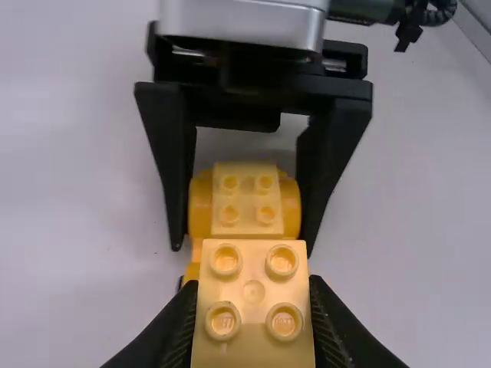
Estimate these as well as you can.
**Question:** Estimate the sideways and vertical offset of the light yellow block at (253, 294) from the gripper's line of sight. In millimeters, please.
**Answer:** Left 0 mm, up 10 mm

